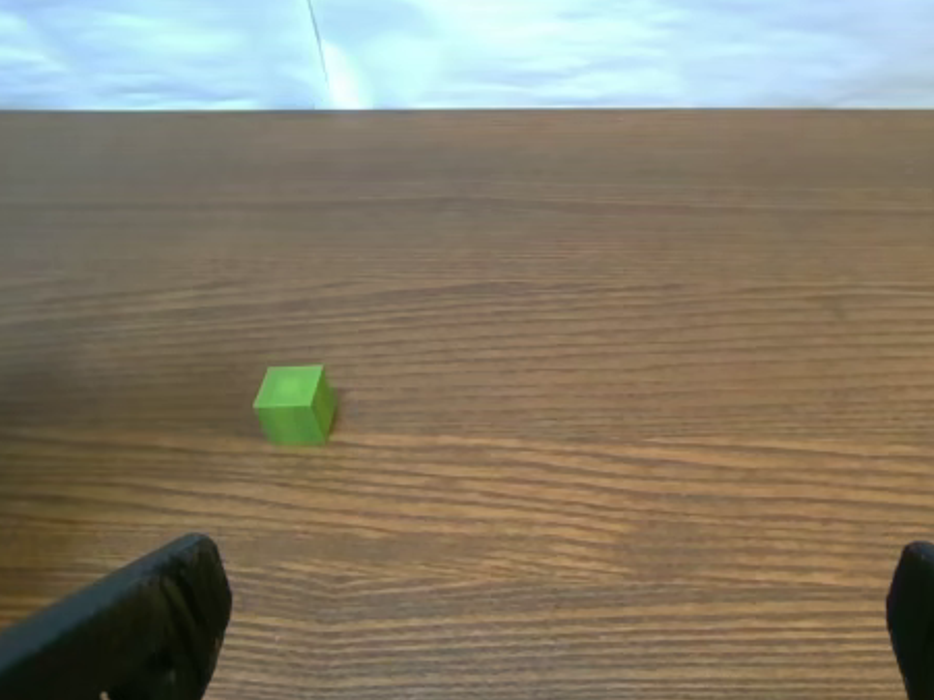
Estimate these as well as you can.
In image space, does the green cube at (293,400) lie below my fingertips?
No.
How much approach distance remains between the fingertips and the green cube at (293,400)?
About 19.0 cm.
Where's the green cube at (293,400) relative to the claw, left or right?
Easy: left.
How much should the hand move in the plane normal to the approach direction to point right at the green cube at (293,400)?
Go 12.3 cm left and 8.5 cm down.
